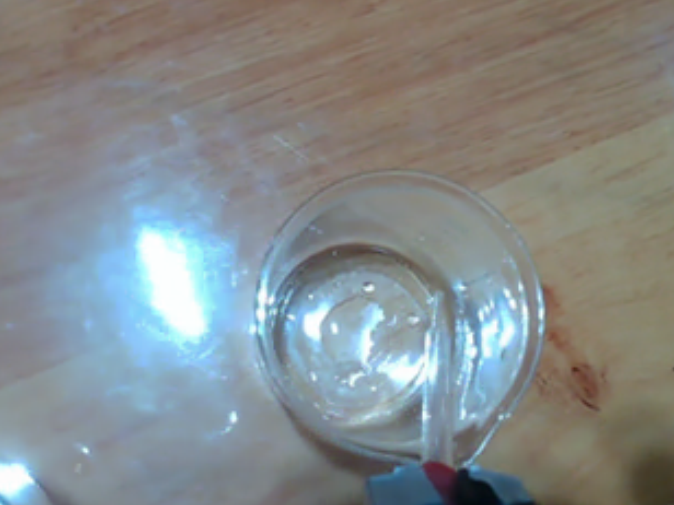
Between the surface at (589, 396) and the surface at (66, 18), how far is it? Spell it out.
twenty-four centimetres
distance from camera to the surface at (213, 409)? Spell it out.
thirty-six centimetres
How far is the surface at (66, 18) from where the picture was taken? Spell it out.
thirty-eight centimetres
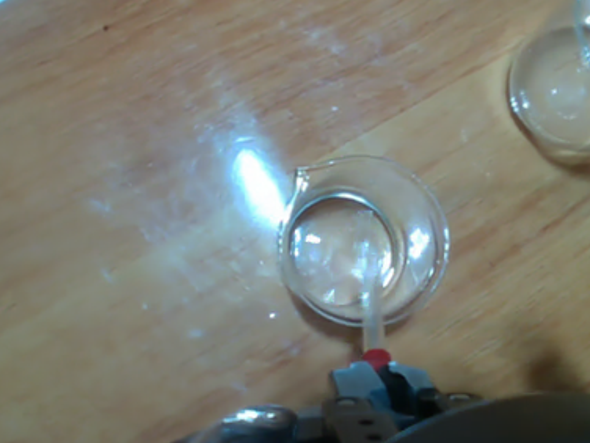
Between the surface at (549, 346) and the surface at (50, 101), how far is it? Spell it out.
thirty centimetres
distance from camera to the surface at (512, 225)? Spell it out.
thirty-nine centimetres
How far is the surface at (309, 275) from where the picture was taken? Spell it out.
thirty-eight centimetres
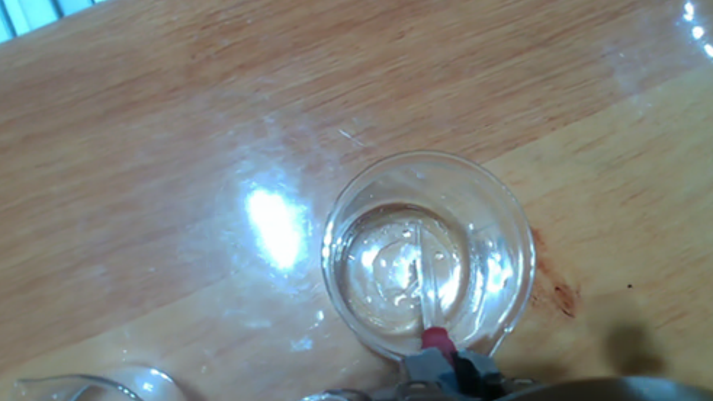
Between the surface at (186, 356) and the surface at (527, 176), how far is it? Spell it out.
twenty centimetres
distance from camera to the surface at (546, 146)? Spell it out.
thirty-six centimetres
How far is the surface at (80, 74) from where the picture was taken? Spell it out.
thirty-five centimetres
